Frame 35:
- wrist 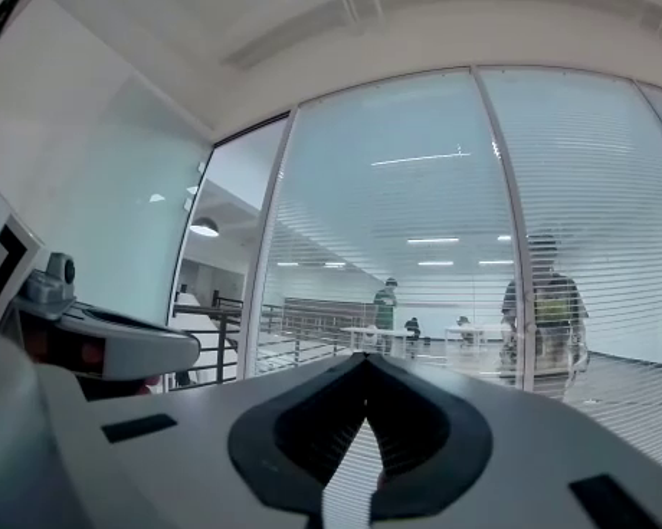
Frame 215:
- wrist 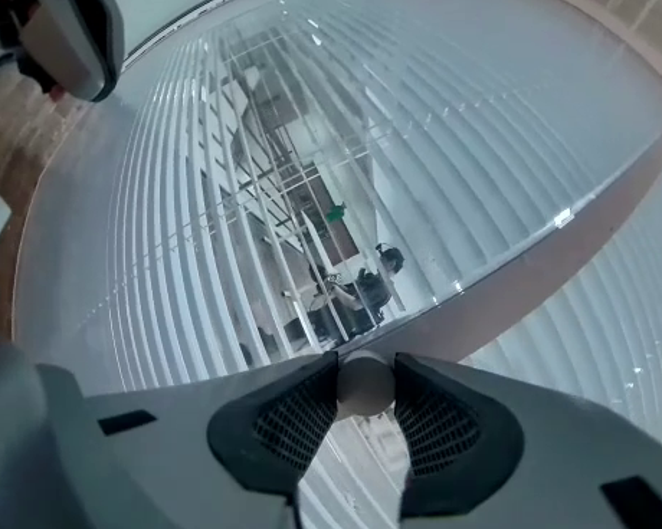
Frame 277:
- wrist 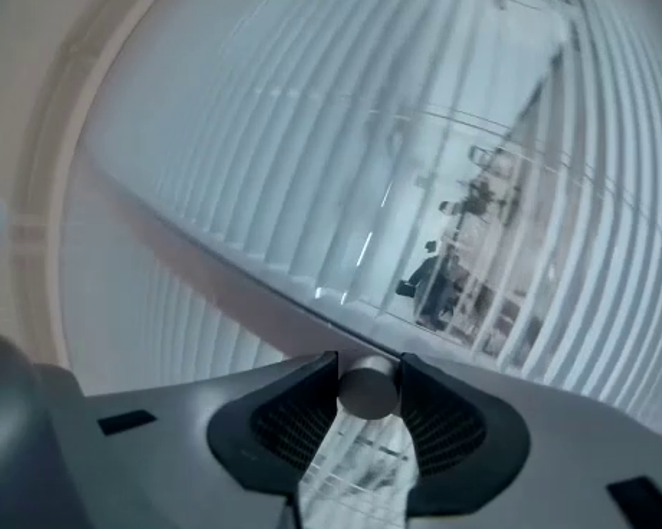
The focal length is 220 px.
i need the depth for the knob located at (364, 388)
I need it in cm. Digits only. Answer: 10.5
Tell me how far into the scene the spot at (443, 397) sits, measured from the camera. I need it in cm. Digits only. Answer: 7.0
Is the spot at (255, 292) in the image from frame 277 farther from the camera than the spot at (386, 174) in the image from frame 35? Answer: No
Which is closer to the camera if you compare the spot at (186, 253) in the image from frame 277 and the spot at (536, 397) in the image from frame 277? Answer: spot at (536, 397) in the image from frame 277
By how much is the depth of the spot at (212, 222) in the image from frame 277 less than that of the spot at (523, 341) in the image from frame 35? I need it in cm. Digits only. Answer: 28.9
